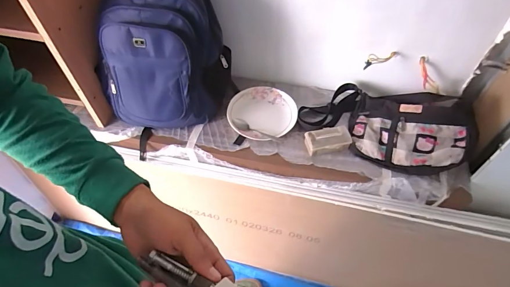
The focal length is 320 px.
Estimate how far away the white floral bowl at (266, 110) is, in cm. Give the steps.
Edges: (226, 113), (297, 113)
True size ≈ 22.8 cm
Apparent size = 297 − 226 = 71 px
Depth = focal length × true size / apparent size = 320 × 22.8 / 71 = 102.8 cm
